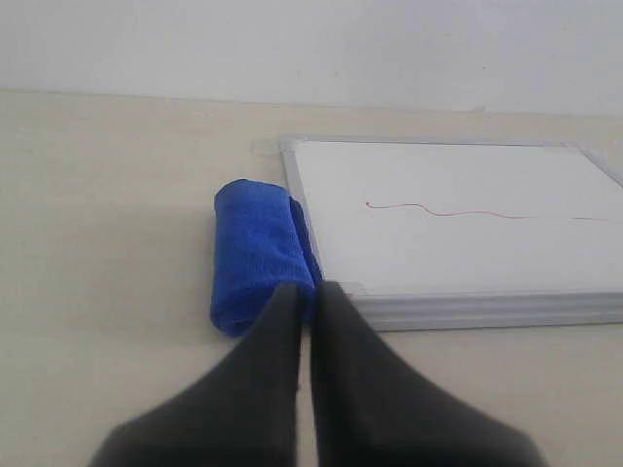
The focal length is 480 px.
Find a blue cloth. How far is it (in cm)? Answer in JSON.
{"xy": [254, 255], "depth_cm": 34.5}
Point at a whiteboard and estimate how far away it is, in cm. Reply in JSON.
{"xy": [458, 247], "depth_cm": 43.7}
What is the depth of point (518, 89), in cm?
69.4
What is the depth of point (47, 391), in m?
0.286
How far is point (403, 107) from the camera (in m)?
0.693
